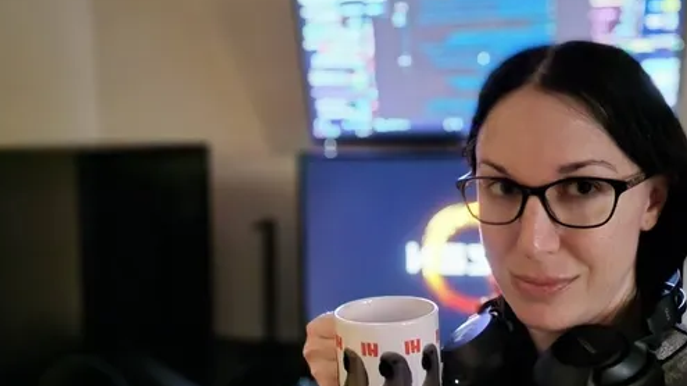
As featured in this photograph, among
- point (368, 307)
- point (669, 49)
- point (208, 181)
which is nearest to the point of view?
point (368, 307)

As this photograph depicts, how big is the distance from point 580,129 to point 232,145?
1.50 metres

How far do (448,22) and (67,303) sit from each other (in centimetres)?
96

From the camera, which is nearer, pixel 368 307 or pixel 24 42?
pixel 368 307

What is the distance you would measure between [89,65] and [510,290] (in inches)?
68.2

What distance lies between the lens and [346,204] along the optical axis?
1826 mm

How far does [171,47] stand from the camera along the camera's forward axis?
218cm

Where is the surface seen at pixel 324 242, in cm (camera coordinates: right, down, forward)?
(-4, 10, 185)

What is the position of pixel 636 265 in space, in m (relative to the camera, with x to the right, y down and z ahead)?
(0.27, 0.07, 0.81)

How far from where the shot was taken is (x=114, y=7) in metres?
2.24

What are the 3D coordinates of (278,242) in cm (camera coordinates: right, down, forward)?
(-15, 12, 214)

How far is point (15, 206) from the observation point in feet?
6.14

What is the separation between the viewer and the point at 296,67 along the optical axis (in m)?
2.08

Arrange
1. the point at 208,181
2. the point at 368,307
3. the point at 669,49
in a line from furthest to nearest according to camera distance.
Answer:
the point at 208,181
the point at 669,49
the point at 368,307

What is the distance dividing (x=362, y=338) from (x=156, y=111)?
164 centimetres

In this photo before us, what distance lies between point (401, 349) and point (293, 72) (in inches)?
57.6

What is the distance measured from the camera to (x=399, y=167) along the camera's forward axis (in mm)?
1772

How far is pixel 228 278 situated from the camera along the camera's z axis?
221 centimetres

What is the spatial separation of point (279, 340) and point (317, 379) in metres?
1.30

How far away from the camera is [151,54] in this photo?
221cm

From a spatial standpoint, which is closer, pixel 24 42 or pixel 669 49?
pixel 669 49

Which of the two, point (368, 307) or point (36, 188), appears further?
point (36, 188)

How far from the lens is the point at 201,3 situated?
2.14 metres
